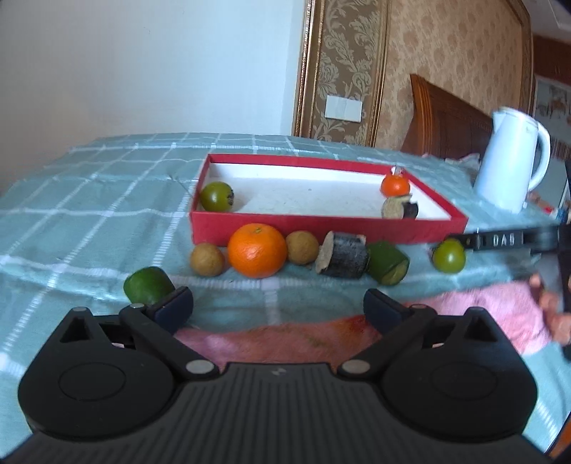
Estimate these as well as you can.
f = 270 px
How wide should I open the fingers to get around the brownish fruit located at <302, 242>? About 2.6 cm.
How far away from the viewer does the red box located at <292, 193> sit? About 34.6 cm.
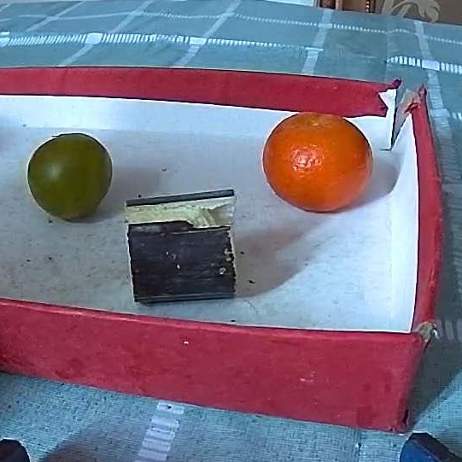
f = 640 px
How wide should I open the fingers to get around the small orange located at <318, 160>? About 4.3 cm.
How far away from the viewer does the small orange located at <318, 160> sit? About 24.1 cm.
